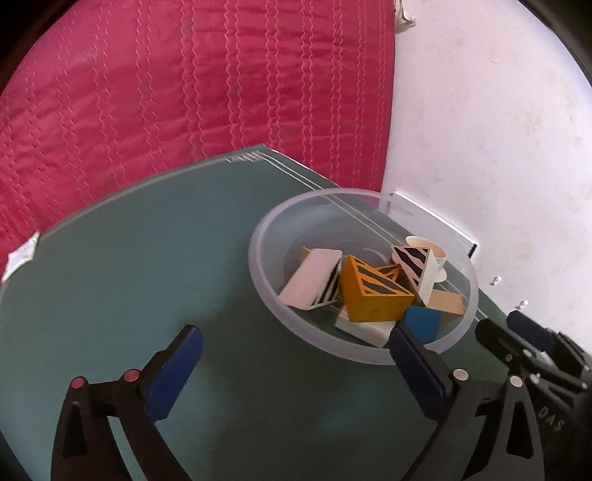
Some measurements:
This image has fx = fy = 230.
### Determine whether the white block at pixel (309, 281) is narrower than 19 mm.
No.

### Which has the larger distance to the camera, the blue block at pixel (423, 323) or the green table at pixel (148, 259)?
green table

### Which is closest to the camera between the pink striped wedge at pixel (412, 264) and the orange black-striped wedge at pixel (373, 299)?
orange black-striped wedge

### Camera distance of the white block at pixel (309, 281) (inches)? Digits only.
7.0

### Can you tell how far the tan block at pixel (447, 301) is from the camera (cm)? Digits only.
17.4

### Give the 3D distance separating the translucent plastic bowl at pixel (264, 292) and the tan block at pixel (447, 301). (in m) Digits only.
0.163

